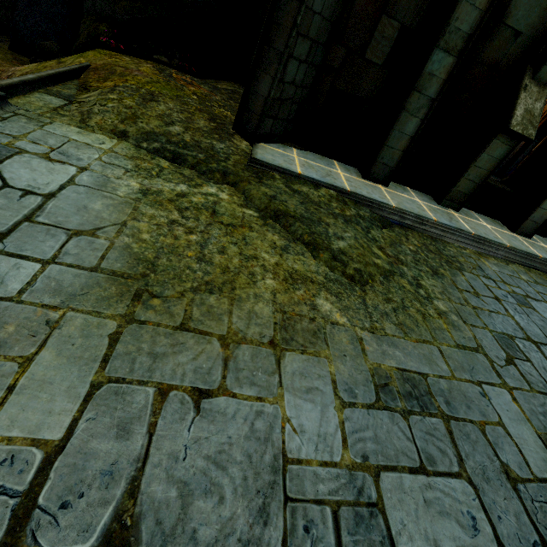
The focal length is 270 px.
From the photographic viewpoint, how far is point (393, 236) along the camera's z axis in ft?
18.1

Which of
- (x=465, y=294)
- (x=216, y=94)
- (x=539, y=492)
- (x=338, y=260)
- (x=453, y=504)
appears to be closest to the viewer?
(x=453, y=504)

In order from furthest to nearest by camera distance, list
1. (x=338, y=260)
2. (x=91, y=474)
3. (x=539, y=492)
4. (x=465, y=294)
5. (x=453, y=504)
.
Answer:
(x=465, y=294)
(x=338, y=260)
(x=539, y=492)
(x=453, y=504)
(x=91, y=474)

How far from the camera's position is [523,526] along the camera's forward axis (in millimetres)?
2197

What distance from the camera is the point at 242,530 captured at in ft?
5.33

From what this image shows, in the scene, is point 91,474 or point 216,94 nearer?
point 91,474

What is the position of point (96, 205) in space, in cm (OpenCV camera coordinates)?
(-209, -80, 322)

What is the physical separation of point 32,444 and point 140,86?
6.70 metres

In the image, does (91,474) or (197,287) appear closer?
(91,474)

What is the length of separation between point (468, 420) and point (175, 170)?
5077mm

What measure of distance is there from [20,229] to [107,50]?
24.0ft

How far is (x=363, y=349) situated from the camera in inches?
118

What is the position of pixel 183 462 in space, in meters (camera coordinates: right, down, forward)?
(-0.58, 1.23, 1.77)

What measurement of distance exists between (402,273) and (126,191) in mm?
4321

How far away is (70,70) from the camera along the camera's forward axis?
5633 millimetres

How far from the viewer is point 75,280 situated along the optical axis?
95.4 inches

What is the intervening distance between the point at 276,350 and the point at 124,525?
1.54 m

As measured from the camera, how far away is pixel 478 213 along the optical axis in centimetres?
805

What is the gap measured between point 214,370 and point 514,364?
408 centimetres

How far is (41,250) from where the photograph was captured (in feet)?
8.29

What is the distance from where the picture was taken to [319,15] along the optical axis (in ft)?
16.0

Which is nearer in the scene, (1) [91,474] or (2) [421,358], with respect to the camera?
(1) [91,474]

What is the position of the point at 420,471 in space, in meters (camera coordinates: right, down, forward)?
(1.21, 1.62, 2.24)
